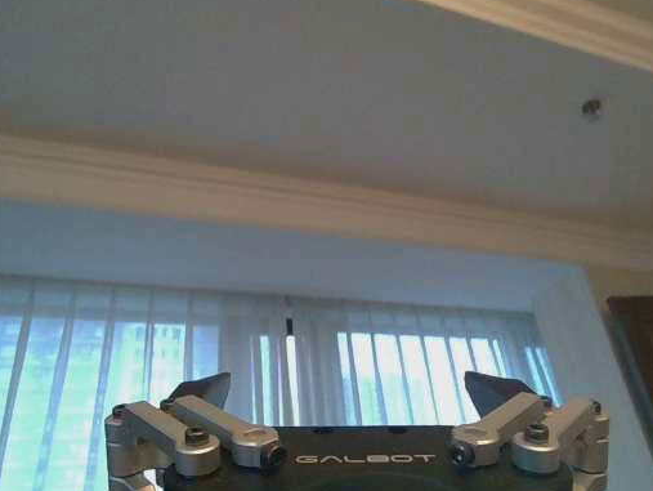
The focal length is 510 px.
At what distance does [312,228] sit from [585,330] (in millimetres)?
1531

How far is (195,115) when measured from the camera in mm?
1815

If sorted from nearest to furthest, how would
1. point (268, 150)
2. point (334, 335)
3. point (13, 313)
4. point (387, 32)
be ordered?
1. point (387, 32)
2. point (268, 150)
3. point (13, 313)
4. point (334, 335)

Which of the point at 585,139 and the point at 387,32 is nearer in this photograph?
the point at 387,32

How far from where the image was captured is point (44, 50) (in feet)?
5.024

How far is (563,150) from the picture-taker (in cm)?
213.8

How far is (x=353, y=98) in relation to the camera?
5.906 feet

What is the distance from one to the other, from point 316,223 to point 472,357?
5.478ft

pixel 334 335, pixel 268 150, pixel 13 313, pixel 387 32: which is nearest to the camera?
pixel 387 32

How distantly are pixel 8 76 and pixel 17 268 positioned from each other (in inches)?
38.93

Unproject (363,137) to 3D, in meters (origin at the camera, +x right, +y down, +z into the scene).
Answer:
(0.145, -0.419, 1.985)

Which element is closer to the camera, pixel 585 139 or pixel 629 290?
pixel 585 139

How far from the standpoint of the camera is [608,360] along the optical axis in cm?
241.1

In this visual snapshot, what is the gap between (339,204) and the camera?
2.227m

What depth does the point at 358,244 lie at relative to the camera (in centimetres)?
224.5

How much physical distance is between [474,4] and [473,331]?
228.2 cm

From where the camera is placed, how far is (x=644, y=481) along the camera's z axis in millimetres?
2154

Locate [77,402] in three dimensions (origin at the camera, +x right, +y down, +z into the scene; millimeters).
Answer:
(-1148, 726, 2298)

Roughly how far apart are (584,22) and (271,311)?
2.010 meters

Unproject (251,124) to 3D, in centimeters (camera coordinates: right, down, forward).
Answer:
(-27.3, -44.4, 187.6)

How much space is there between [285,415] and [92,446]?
3.020 ft

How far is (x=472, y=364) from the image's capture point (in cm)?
305.1

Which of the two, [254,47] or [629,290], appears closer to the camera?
[254,47]
